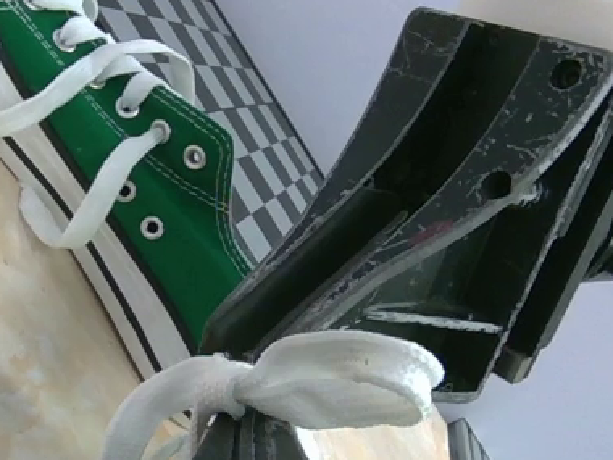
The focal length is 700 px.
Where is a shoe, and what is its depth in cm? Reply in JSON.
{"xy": [105, 141], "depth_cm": 26.9}
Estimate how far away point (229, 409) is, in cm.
13.8
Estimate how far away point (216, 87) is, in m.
0.517
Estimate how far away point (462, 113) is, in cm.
20.2
